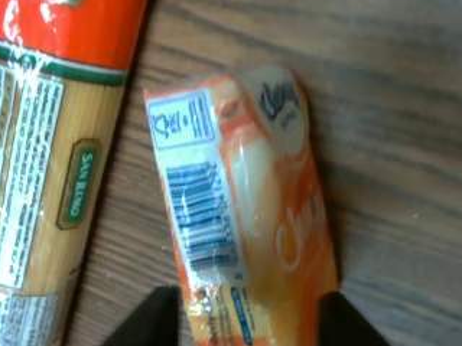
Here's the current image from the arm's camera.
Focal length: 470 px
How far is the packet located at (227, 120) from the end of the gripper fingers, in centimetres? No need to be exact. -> 4
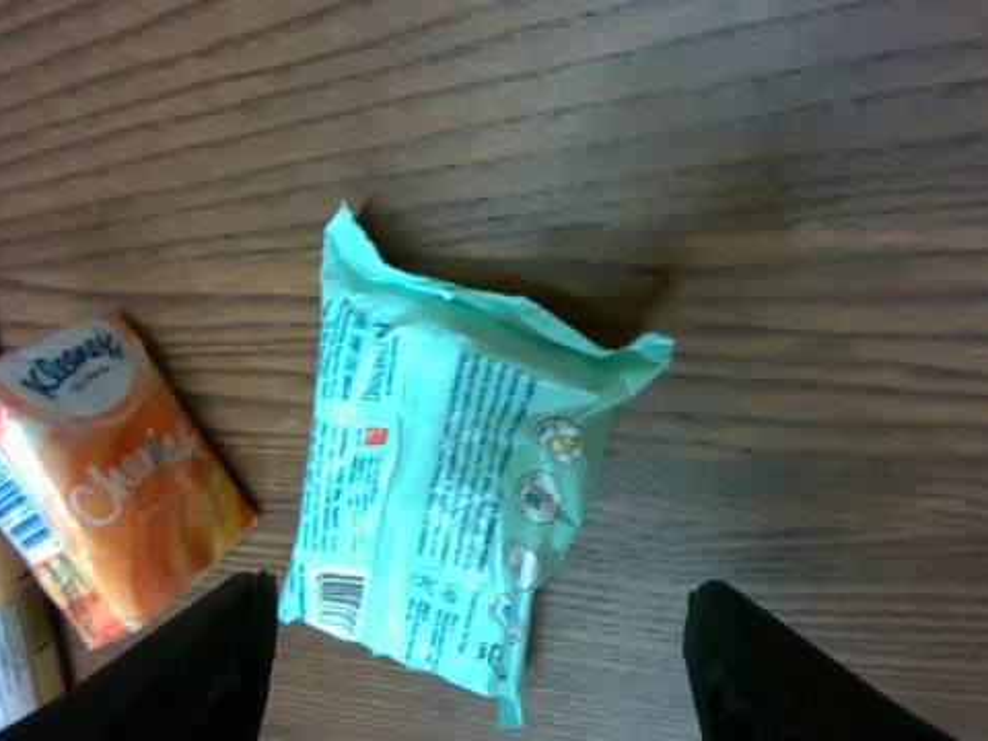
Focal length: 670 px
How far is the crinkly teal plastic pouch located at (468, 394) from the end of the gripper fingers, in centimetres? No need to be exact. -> 6
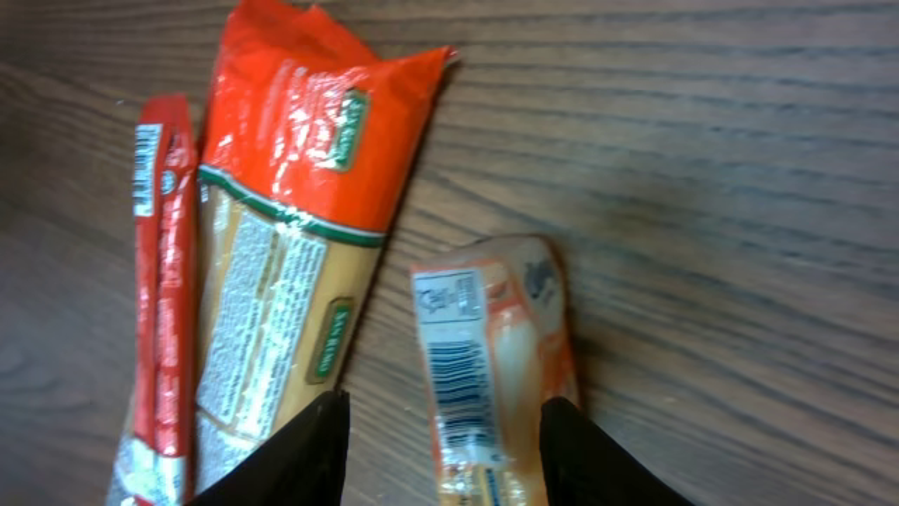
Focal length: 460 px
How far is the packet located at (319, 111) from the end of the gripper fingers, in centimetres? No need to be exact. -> 9
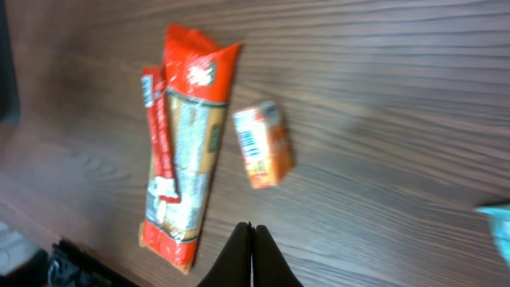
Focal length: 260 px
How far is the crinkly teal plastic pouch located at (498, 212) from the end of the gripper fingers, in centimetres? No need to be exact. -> 23
